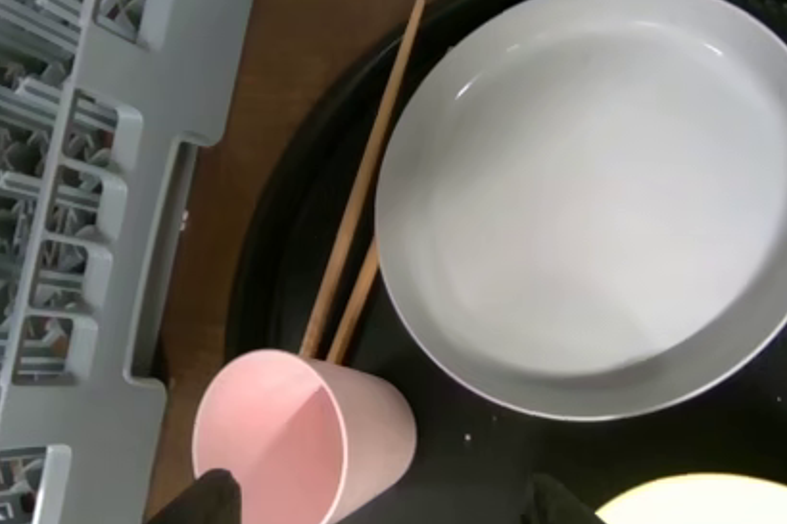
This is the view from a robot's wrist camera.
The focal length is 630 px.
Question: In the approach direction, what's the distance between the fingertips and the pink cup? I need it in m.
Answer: Roughly 0.164 m.

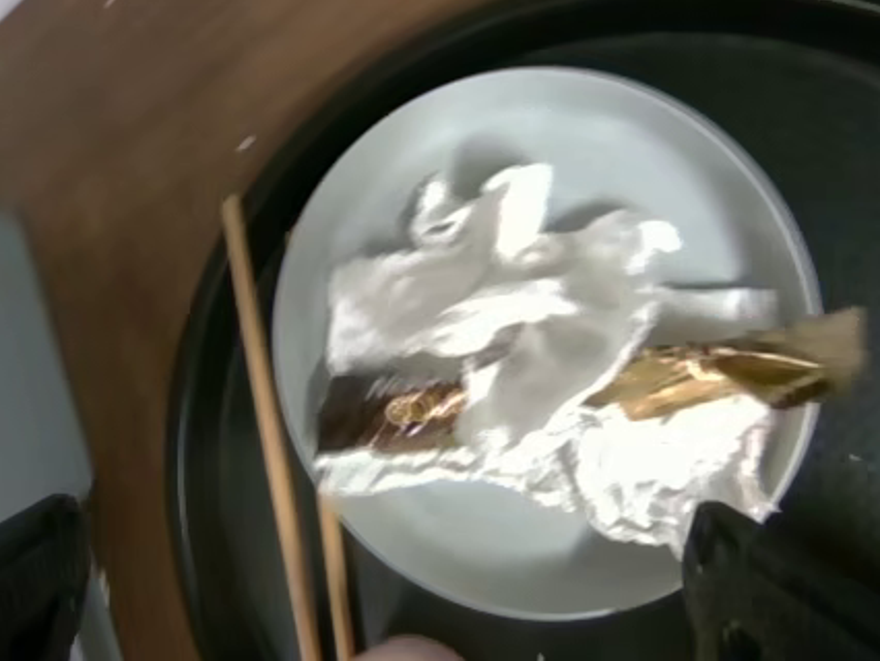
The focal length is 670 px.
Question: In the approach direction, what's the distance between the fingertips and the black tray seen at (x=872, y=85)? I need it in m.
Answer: Roughly 0.136 m.

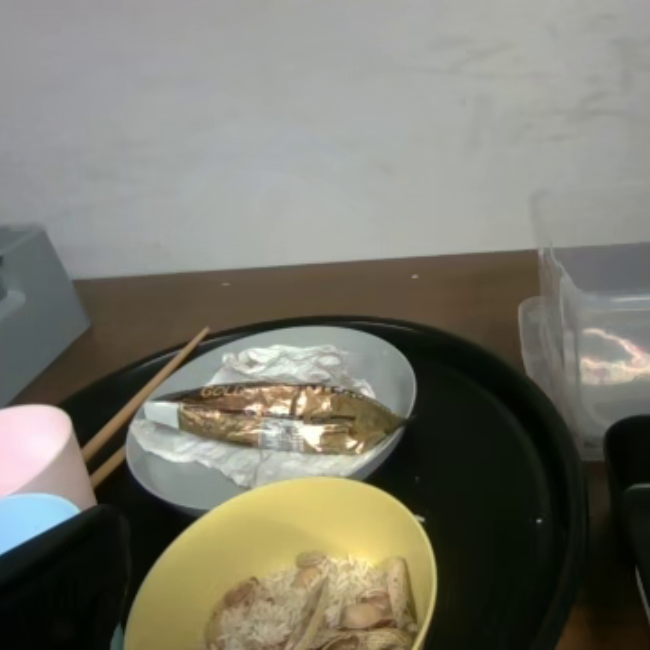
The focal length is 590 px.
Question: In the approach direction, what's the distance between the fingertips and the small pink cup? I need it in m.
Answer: Roughly 0.158 m.

